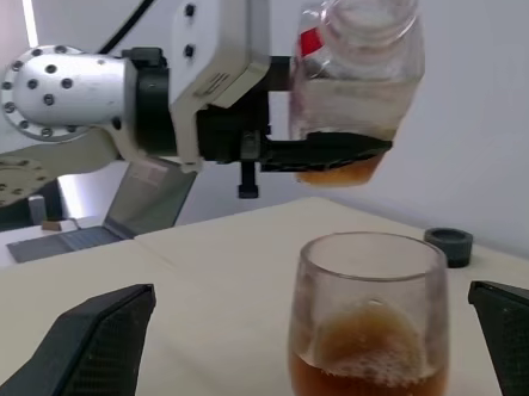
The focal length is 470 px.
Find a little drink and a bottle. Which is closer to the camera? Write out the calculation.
Little drink: pixel (331, 174), depth ≈ 26.0 cm
Bottle: pixel (358, 74), depth ≈ 19.3 cm
Depths: 19.3 < 26.0
Closer: bottle
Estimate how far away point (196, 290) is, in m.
0.539
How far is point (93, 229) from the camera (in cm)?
97.3
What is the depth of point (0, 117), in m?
0.226
